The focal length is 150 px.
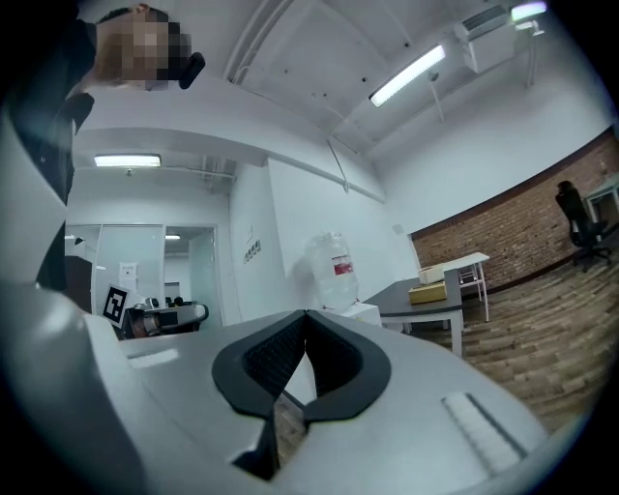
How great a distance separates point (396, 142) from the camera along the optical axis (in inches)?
86.81

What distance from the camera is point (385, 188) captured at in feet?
8.519

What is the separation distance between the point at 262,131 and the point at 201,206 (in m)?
2.123

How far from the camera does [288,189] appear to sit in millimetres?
1133

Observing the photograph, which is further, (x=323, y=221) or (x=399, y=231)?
(x=399, y=231)

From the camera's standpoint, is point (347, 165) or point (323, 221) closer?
point (323, 221)

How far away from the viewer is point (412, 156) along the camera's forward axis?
2.120 meters

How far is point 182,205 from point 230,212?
1.024 m

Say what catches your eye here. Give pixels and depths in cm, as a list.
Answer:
- yellow-brown box (427, 293): 69.0 cm

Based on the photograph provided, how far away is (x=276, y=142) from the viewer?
1183 millimetres

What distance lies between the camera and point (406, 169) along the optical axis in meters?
2.240

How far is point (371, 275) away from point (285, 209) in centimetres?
108.0

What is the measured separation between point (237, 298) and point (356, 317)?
6.616 ft

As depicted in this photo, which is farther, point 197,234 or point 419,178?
point 197,234

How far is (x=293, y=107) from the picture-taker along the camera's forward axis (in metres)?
1.613

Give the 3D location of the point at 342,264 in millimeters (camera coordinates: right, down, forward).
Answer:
(175, 113, 765)

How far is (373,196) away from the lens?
87.19 inches

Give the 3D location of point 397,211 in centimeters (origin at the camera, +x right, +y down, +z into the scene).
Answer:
(162.6, -59.2, 243.8)
